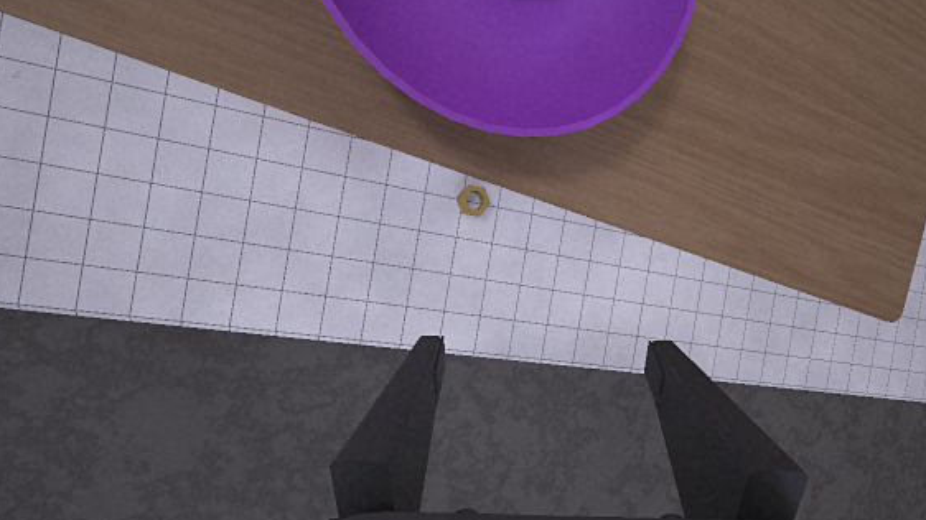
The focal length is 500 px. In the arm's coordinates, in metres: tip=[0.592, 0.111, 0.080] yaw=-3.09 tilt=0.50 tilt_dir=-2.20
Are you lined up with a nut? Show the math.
Nut: pixel (480, 193)
Spot straight below the gripper: (473, 312)
Offset right in the picture ≈ 0.000 m
Offset up in the picture ≈ 0.055 m
Picture right, in the arm's axes = (cos(yaw), sin(yaw)) = (cos(-3.09), sin(-3.09)) = (-0.999, -0.052)
Picture up, in the arm's axes = (-sin(yaw), cos(yaw)) = (0.052, -0.999)
Move = offset right · picture right + offset up · picture up = 0.000 · (-0.999, -0.052) + 0.055 · (0.052, -0.999) = (0.003, -0.055) m
Goal = tip + move = (0.592, 0.111) + (0.003, -0.055) = (0.595, 0.056) m
Distance to move = √(0.003² + (-0.055)²) = 0.055 m
Lined up (within 0.02 m)? 0.055 ≥ 0.02, so no
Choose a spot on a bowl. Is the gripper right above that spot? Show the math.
Bowl: pixel (486, 30)
Spot straight below the gripper: (473, 312)
Offset right in the picture ≈ 0.002 m
Offset up in the picture ≈ 0.126 m
Picture right, in the arm's axes = (cos(yaw), sin(yaw)) = (cos(-3.09), sin(-3.09)) = (-0.999, -0.052)
Picture up, in the arm's axes = (-sin(yaw), cos(yaw)) = (0.052, -0.999)
Move = offset right · picture right + offset up · picture up = 0.002 · (-0.999, -0.052) + 0.126 · (0.052, -0.999) = (0.005, -0.126) m
Goal = tip + move = (0.592, 0.111) + (0.005, -0.126) = (0.597, -0.015) m
Distance to move = √(0.005² + (-0.126)²) = 0.126 m
Lined up (within 0.02 m)? 0.126 ≥ 0.02, so no
